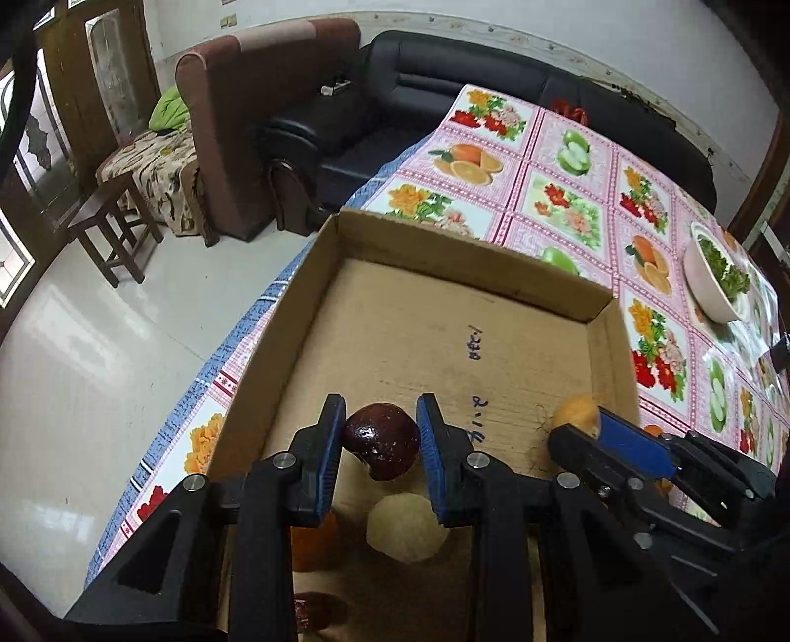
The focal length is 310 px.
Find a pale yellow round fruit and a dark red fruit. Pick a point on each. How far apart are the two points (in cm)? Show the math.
Pale yellow round fruit: pixel (406, 527), depth ≈ 9.4 cm
Dark red fruit: pixel (381, 441), depth ≈ 10.1 cm
Gap in the image plane ≈ 3.6 cm
Depth gap = 10.1 - 9.4 = 0.7 cm
Distance = √(gap in the image plane² + depth gap²) = √(3.6² + 0.7²) = 3.7 cm
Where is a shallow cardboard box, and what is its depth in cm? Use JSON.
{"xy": [445, 277], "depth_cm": 19.9}
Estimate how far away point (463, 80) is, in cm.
94.1
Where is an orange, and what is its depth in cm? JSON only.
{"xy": [314, 543], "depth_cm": 9.4}
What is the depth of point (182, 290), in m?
1.16
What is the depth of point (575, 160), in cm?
28.9
